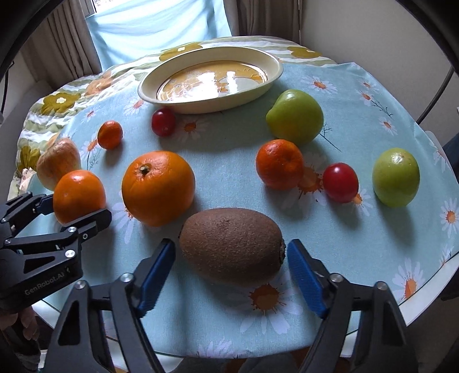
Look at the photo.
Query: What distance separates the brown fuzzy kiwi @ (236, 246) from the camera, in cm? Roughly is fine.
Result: 9 centimetres
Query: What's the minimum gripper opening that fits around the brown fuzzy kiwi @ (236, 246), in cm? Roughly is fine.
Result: 4 centimetres
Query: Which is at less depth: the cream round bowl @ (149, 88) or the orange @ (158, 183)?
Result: the orange
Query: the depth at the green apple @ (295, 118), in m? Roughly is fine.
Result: 0.13 metres
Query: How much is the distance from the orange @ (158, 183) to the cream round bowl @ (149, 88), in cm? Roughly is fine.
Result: 19 centimetres
